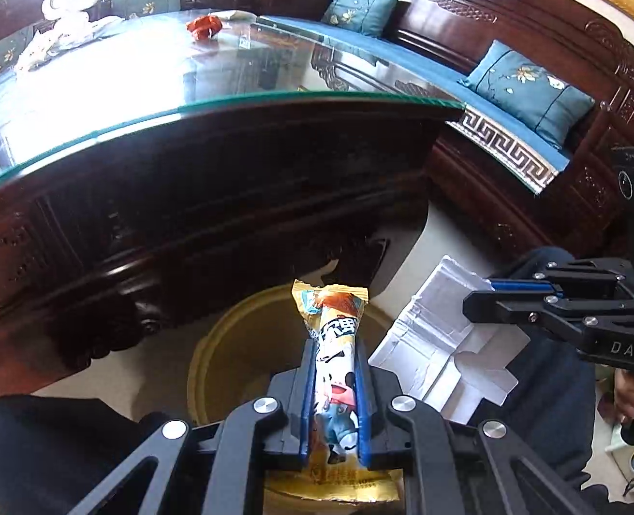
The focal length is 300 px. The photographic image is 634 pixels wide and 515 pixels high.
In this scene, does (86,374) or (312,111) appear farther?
(86,374)

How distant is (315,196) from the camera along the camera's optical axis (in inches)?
13.01

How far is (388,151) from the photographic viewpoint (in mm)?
340

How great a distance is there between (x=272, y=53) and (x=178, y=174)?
0.708ft

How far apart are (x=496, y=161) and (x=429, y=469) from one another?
823 millimetres

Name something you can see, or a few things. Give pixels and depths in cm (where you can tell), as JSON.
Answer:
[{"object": "blue-cushioned sofa", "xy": [501, 97], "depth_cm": 84.6}, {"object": "yellow snack wrapper", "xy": [334, 339], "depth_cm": 10.7}, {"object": "round yellow bin", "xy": [244, 339], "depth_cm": 38.8}, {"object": "carton", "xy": [443, 353], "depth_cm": 14.8}, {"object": "glass-topped dark wood table", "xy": [235, 111]}]

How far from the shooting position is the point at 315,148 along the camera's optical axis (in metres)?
0.28

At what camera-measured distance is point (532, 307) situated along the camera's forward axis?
114 millimetres

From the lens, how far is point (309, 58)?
31.4 cm

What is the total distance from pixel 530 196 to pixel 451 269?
0.69 metres

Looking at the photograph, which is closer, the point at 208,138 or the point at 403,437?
the point at 403,437

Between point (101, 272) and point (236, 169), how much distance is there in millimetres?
160

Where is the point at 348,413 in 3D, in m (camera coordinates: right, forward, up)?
(0.009, 0.077, -0.045)

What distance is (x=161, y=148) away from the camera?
18.3 cm

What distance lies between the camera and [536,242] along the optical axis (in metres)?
0.63

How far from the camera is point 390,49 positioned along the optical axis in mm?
1100

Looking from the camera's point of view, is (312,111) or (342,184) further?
(342,184)

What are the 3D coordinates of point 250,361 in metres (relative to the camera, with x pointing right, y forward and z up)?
(-0.106, 0.442, -0.162)
